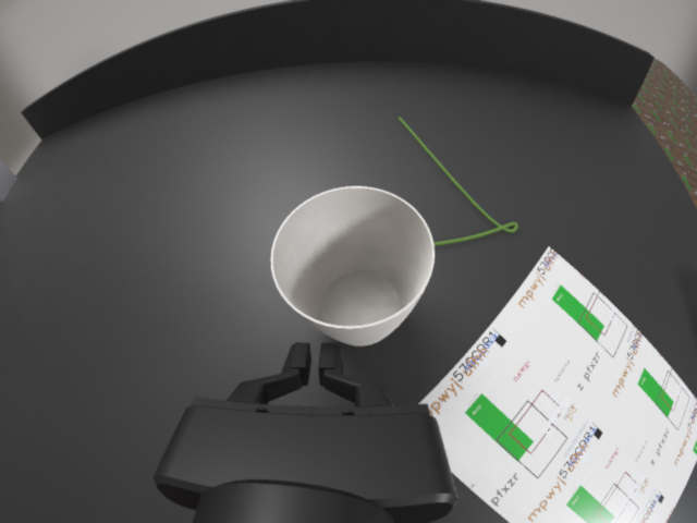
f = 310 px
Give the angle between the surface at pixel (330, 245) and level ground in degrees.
approximately 81 degrees
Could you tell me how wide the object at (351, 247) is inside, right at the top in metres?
approximately 0.09 meters
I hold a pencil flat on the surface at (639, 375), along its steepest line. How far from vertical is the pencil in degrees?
approximately 90 degrees
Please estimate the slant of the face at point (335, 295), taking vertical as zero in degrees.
approximately 90 degrees
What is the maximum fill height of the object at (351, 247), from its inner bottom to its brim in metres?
approximately 0.09 meters
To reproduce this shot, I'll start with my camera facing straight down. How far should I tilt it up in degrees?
approximately 30 degrees
